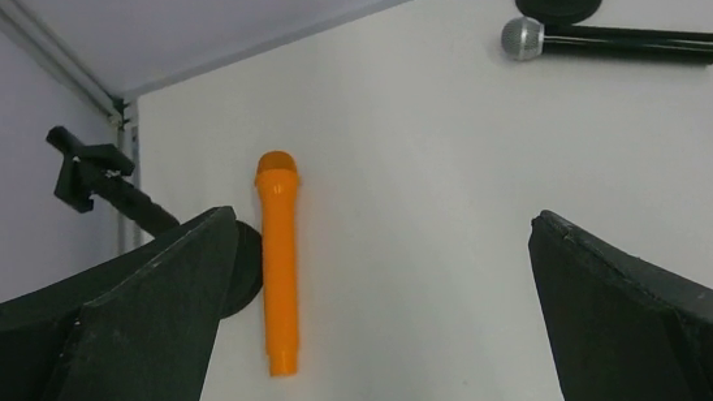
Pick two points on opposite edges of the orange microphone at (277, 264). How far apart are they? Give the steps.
True size: about 22.9 cm
Opposite edges: (277, 151), (277, 376)
Size in pixels = 376 - 151 = 225 px
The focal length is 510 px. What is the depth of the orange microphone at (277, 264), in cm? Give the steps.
Depth = focal length * true size / size in pixels = 510 * 22.9 / 225 = 51.9 cm
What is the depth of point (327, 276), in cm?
52.3
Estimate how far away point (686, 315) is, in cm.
7.4
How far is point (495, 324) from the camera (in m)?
0.469
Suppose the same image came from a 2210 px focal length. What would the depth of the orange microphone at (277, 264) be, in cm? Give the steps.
Depth = focal length * true size / size in pixels = 2210 * 22.9 / 225 = 224.9 cm
